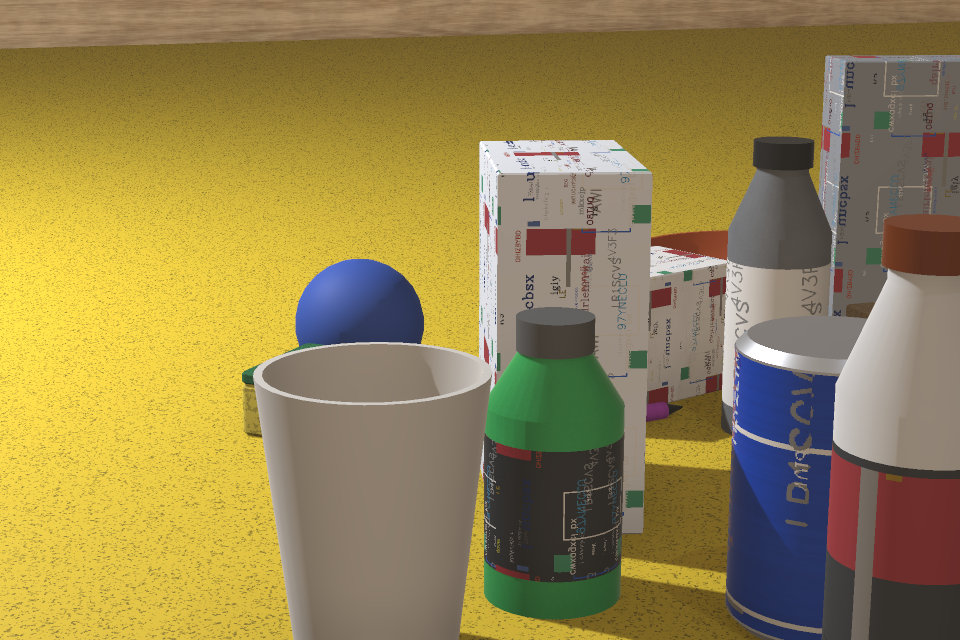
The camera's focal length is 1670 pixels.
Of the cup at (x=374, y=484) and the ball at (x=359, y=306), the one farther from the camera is the ball.
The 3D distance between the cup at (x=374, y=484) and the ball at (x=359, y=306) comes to 36.4 cm.
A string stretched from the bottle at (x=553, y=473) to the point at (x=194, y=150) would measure 135.2 cm.
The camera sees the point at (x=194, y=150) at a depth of 190.0 cm.
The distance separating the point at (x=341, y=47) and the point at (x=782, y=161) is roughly 266.5 cm.
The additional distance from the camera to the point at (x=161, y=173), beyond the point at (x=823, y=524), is 114.2 cm.
